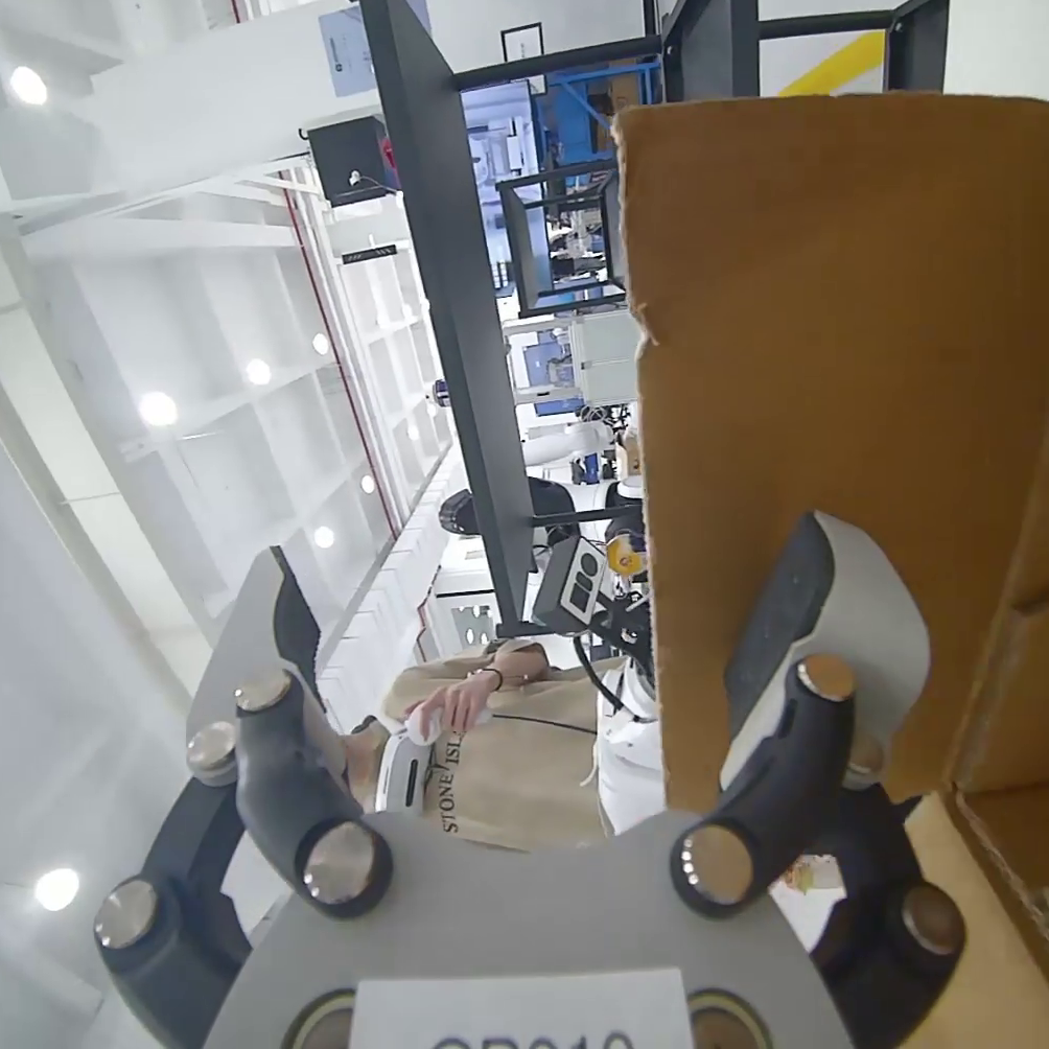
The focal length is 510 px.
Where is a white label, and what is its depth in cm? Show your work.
Location: (605, 1008)
Opposite edges: (355, 1008), (686, 1008)
Apparent size = 686 − 355 = 331 px
Physical size ≈ 3.3 cm
Distance from the camera = focal length × physical size / apparent size = 510 × 3.3 / 331 = 5.1 cm
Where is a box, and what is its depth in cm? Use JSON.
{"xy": [958, 326], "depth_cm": 10.9}
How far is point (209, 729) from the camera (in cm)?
7.8
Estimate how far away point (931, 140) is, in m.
0.095
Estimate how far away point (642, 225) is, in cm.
10.1
